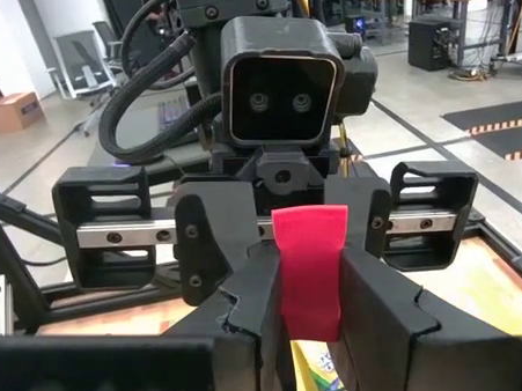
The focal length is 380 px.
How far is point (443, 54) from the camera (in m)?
4.740
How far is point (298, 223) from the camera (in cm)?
10.0
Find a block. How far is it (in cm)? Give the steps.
Location: (308, 270)
Opposite edges: (310, 205), (310, 339)
Size in the image = 339 - 205 = 134 px
Physical size ≈ 3.8 cm
Depth = focal length × physical size / size in the image = 380 × 3.8 / 134 = 10.8 cm
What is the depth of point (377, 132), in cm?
329.9
